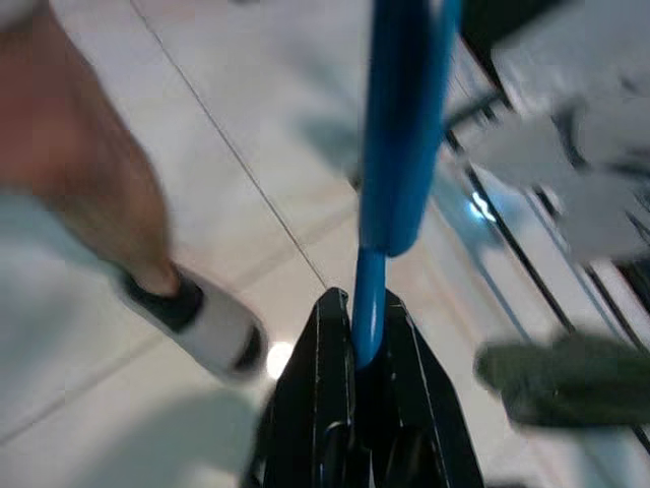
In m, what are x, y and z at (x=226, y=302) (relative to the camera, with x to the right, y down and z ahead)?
(-0.153, 0.093, 0.650)

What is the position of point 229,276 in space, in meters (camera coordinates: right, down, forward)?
(-0.157, 0.054, 0.684)

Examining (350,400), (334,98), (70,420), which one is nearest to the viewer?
(350,400)

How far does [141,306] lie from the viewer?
0.62 m

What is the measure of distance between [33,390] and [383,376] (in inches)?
25.83

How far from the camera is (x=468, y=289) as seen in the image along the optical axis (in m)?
0.81

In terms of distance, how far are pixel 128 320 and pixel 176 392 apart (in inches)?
5.07

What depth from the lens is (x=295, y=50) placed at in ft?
2.74

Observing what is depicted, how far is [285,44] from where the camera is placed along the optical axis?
83.4cm

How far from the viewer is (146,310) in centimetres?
62.8

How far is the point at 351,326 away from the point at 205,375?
23.95 inches

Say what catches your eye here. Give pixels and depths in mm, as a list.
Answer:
- shoe (194, 318): 602 mm

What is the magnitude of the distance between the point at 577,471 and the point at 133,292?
0.89 metres

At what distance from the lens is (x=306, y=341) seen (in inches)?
3.20

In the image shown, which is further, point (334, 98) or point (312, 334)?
point (334, 98)

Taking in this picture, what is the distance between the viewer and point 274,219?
0.73 meters

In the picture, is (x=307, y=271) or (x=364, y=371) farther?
(x=307, y=271)

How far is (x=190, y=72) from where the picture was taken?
75.6 cm
